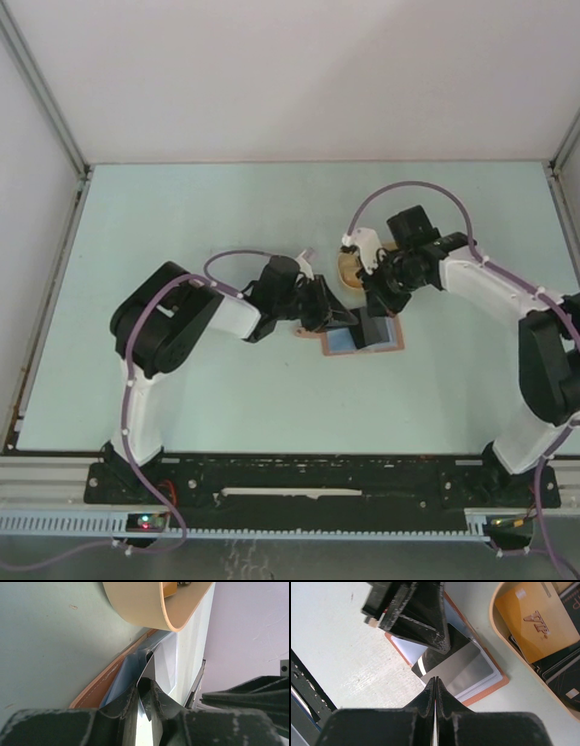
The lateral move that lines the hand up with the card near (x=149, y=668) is 6 mm to the right.
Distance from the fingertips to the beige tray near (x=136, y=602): 86 mm.
